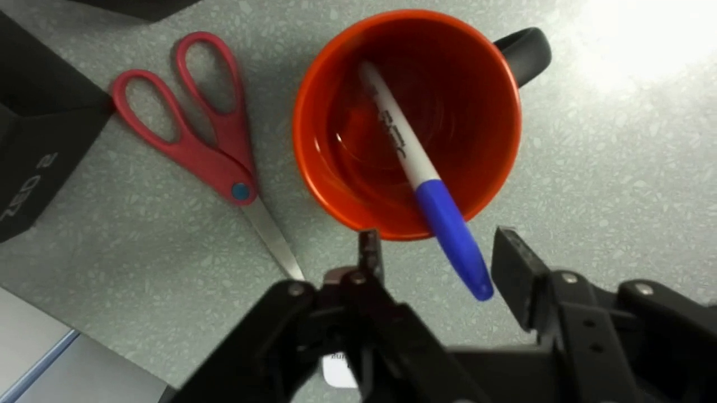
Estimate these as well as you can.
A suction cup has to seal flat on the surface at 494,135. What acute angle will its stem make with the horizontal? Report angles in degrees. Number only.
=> 6
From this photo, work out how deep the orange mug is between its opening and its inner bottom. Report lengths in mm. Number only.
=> 80
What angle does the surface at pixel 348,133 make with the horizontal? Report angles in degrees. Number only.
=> 6
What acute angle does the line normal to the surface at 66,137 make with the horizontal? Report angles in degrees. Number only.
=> 1
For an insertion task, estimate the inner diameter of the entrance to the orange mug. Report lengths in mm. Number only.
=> 78
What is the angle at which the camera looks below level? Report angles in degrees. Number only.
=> 73
